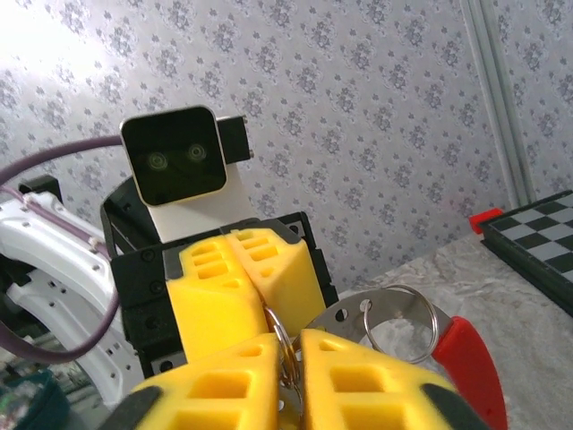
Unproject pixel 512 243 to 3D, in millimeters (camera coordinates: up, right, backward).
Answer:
(-46, 375, -578)

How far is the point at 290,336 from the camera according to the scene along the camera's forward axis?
0.334ft

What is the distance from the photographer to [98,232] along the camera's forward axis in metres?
0.344

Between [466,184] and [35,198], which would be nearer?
[35,198]

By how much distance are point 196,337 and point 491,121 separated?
819mm

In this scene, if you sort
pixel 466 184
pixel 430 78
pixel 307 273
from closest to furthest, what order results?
1. pixel 307 273
2. pixel 430 78
3. pixel 466 184

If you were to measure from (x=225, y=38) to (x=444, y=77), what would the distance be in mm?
445

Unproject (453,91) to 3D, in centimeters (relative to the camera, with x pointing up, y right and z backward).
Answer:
(25.6, 34.4, -72.0)

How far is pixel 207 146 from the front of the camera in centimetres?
17.0

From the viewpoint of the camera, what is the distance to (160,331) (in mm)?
162

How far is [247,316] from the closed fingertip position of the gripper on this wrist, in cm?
1.5

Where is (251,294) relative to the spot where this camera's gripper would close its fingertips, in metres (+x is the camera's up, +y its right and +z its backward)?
(0.013, -0.011, -0.005)

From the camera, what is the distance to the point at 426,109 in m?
0.723

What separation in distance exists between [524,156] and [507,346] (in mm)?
466

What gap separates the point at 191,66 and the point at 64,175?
325 mm

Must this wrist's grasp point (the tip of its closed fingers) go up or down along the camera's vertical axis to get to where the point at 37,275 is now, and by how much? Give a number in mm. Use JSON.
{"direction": "down", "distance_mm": 32}

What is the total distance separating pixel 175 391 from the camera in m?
0.063

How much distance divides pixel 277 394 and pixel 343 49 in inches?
28.14

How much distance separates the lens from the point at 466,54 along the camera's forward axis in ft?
2.309

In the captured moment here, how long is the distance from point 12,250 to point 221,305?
0.351m

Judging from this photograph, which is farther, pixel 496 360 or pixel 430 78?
pixel 430 78

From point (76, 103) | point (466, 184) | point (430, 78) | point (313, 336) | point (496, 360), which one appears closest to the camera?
point (313, 336)

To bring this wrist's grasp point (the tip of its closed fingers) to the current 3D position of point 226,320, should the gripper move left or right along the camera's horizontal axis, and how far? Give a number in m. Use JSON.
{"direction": "left", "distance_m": 0.019}

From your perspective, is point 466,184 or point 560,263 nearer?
point 560,263

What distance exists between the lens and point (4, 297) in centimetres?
39.5

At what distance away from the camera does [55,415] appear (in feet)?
2.231

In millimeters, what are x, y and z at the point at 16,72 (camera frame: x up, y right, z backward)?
(259, -490, -626)
